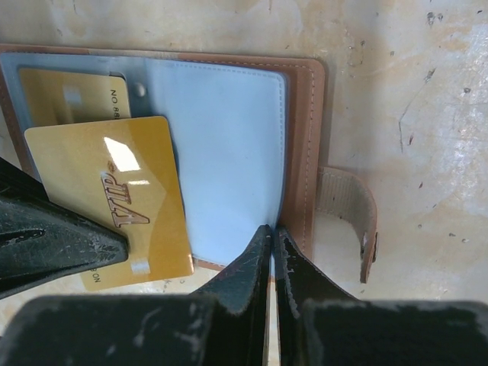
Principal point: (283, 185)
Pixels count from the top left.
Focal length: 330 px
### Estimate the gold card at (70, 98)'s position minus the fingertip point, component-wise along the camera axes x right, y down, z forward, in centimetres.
(-8.8, -5.8, -0.8)

